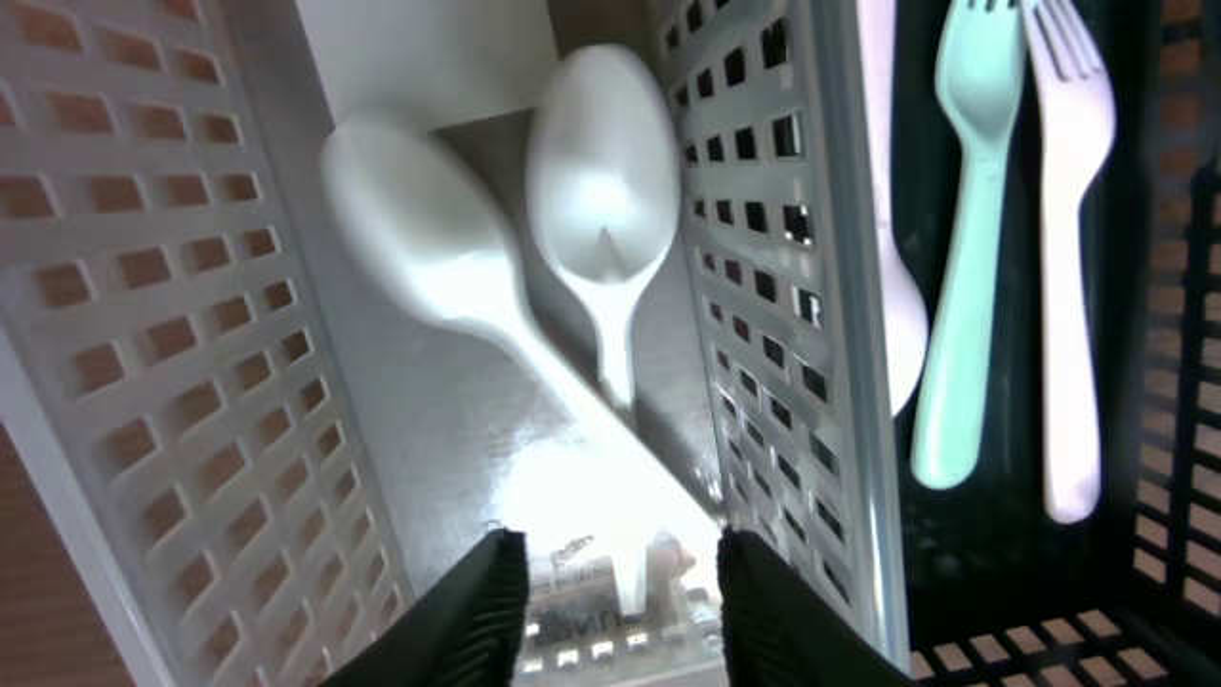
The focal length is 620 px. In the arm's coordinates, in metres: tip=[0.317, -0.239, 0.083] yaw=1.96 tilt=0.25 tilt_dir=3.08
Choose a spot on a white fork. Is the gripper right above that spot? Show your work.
White fork: pixel (1071, 69)
Spot straight below the gripper: (579, 396)
Error right in the image ≈ 0.127 m
Error up in the image ≈ 0.089 m
Image right, in the arm's axes = (cos(yaw), sin(yaw)) = (cos(1.96), sin(1.96)) = (-0.379, 0.925)
Image up, in the arm's axes = (-sin(yaw), cos(yaw)) = (-0.925, -0.379)
Move = error right × image right + error up × image up = 0.127 × (-0.379, 0.925) + 0.089 × (-0.925, -0.379) = (-0.130, 0.084) m
New position = tip + move = (0.317, -0.239) + (-0.130, 0.084) = (0.187, -0.155) m
Distance to move = √((-0.130)² + 0.084²) = 0.155 m
Lined up (within 0.02 m)? 0.155 ≥ 0.02, so no
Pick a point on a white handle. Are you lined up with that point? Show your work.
White handle: pixel (1071, 403)
Spot straight below the gripper: (579, 396)
Error right in the image ≈ 0.149 m
Error up in the image ≈ -0.004 m
Image right, in the arm's axes = (cos(yaw), sin(yaw)) = (cos(1.96), sin(1.96)) = (-0.379, 0.925)
Image up, in the arm's axes = (-sin(yaw), cos(yaw)) = (-0.925, -0.379)
Move = error right × image right + error up × image up = 0.149 × (-0.379, 0.925) + (-0.004) × (-0.925, -0.379) = (-0.053, 0.139) m
New position = tip + move = (0.317, -0.239) + (-0.053, 0.139) = (0.264, -0.100) m
Distance to move = √((-0.053)² + 0.139²) = 0.149 m
Lined up (within 0.02 m)? 0.149 ≥ 0.02, so no
